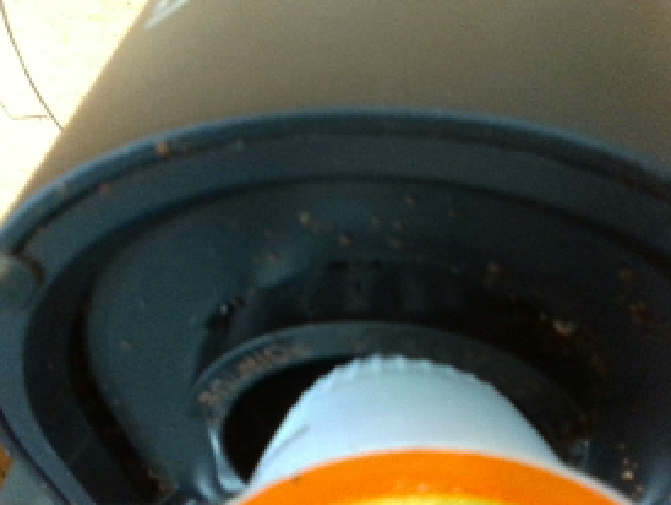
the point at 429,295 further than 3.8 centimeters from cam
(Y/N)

Y.

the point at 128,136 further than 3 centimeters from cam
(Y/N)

Y.

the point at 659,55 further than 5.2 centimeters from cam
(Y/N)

Y.

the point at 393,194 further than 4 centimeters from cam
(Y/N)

Y.

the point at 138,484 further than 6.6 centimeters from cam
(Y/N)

Y.

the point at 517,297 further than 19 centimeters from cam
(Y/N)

N.

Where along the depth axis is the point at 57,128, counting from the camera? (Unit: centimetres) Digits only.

42.5

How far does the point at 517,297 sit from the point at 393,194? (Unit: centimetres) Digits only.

2.3

